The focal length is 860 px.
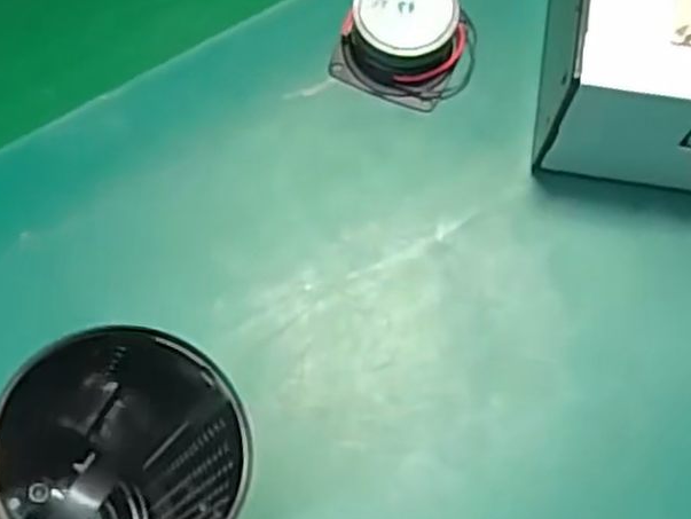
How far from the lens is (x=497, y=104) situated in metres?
0.382

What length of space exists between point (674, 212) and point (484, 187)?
0.081m

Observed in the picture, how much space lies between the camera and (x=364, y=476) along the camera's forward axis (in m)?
0.334

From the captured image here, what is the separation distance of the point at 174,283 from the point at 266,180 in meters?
0.060

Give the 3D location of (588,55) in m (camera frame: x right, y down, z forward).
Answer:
(0.085, -0.071, 0.298)

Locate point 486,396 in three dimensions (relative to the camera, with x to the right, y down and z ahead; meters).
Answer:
(0.056, 0.055, 0.342)

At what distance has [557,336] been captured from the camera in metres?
0.351

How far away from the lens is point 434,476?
33.7cm

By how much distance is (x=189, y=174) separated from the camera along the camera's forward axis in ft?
1.219

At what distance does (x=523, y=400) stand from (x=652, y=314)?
0.067 metres

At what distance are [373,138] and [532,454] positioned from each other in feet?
0.492

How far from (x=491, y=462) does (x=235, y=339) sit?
0.369ft

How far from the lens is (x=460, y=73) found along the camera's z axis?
38.8cm

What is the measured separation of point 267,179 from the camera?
0.374 metres

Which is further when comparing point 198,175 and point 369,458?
point 198,175

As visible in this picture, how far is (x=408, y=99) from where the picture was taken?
38.3 cm

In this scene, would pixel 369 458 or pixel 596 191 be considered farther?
pixel 596 191

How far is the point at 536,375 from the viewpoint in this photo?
1.138 feet

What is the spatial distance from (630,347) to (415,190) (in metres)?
0.111

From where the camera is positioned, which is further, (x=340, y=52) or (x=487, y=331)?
(x=340, y=52)

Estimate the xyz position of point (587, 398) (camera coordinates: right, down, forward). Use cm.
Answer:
(9.8, 5.6, 34.8)
